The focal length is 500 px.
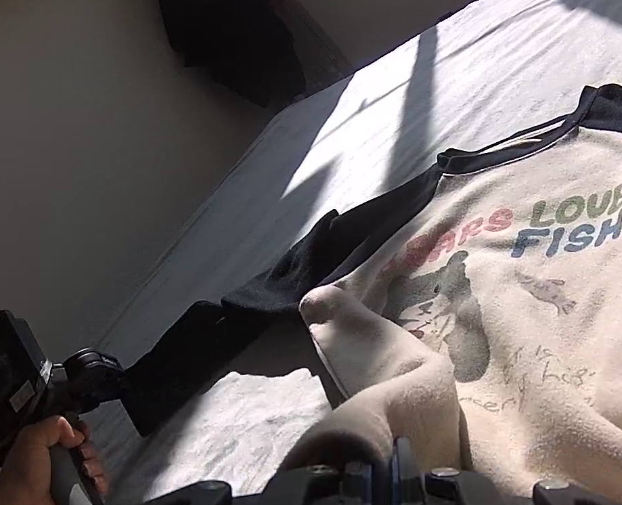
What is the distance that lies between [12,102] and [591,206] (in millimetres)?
2024

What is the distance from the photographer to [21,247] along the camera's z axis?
1.580 meters

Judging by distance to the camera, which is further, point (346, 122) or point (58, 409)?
point (346, 122)

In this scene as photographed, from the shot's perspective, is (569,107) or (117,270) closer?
(569,107)

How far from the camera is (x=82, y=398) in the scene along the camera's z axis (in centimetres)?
41.9

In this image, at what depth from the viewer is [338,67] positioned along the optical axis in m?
2.581

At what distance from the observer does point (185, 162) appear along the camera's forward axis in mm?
2222

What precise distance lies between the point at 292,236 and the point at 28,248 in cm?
137.3

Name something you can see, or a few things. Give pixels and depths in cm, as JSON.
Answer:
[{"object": "shirt", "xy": [612, 310], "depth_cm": 19.9}, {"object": "black sleeve", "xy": [213, 344], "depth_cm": 50.1}]

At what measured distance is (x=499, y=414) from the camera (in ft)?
0.669

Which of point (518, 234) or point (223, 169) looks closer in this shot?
point (518, 234)

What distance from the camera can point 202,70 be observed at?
2476 millimetres

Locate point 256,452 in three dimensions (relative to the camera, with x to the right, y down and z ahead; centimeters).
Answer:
(-4.1, 13.7, 33.0)

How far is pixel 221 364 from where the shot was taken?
19.38 inches

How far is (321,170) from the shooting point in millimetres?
810

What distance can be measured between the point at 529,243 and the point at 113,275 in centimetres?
176.1

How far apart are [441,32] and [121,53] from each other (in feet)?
5.254

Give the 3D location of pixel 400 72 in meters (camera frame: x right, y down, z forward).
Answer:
(0.185, -0.405, 1.059)
